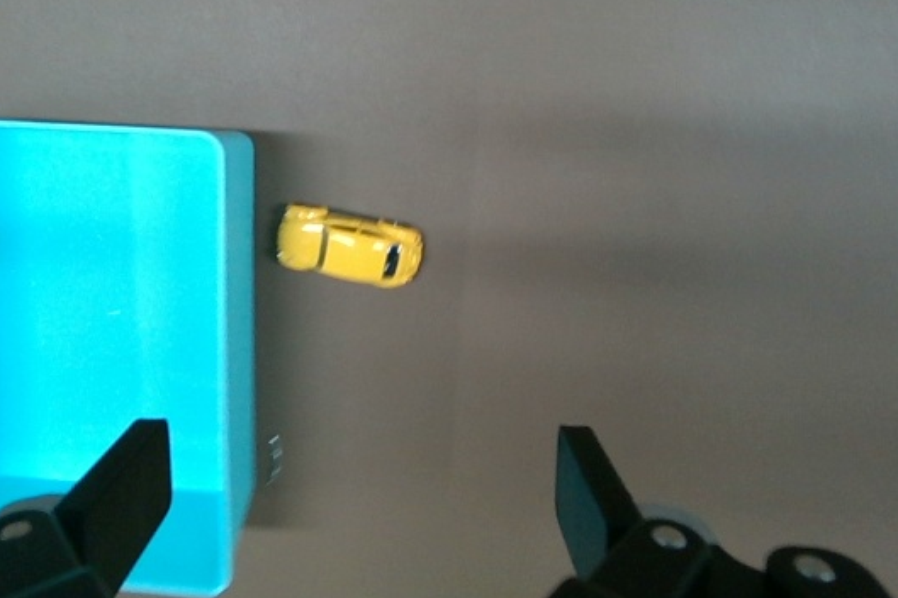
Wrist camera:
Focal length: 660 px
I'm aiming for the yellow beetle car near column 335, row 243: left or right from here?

Left.

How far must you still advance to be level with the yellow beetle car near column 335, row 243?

0.306 m.

